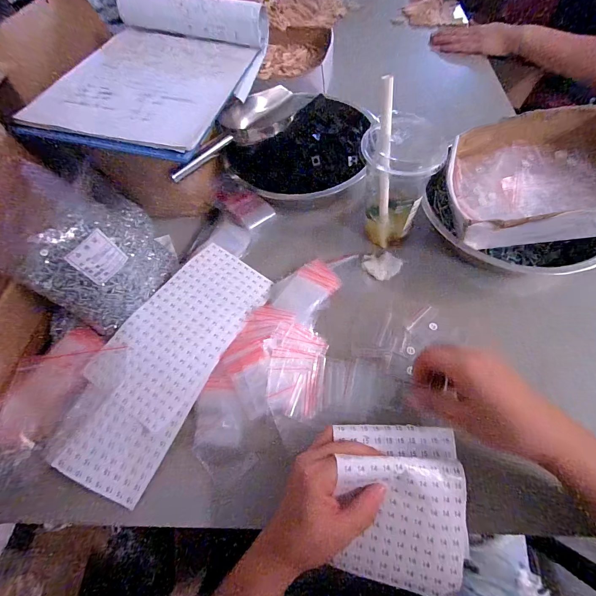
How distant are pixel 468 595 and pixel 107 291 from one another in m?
0.61

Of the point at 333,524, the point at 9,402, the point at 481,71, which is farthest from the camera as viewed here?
the point at 481,71

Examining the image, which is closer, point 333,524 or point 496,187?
point 333,524

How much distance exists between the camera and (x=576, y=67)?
570 mm

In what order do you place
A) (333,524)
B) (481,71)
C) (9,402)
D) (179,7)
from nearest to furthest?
1. (333,524)
2. (9,402)
3. (179,7)
4. (481,71)

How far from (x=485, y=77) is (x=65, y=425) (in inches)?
36.60

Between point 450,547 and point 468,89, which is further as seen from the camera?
point 468,89

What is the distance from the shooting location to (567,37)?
0.56m

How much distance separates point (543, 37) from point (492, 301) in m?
0.59

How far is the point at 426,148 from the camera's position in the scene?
681 millimetres

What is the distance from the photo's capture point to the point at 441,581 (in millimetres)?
284

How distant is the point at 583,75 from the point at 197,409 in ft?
2.95

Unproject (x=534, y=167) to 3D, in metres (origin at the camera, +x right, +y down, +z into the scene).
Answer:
(0.319, -0.177, 0.402)

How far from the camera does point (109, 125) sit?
0.37m

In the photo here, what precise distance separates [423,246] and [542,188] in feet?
0.53

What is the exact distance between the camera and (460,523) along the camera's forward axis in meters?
0.29

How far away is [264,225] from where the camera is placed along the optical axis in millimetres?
493

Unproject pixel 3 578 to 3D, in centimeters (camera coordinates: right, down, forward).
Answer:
(-31.9, 30.3, 36.6)

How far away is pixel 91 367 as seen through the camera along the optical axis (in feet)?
1.26

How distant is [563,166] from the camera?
40.2cm

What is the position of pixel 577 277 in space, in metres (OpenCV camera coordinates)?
(0.367, -0.027, 0.396)

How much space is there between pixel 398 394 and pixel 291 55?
2.311 ft

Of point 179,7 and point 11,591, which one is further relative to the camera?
point 179,7
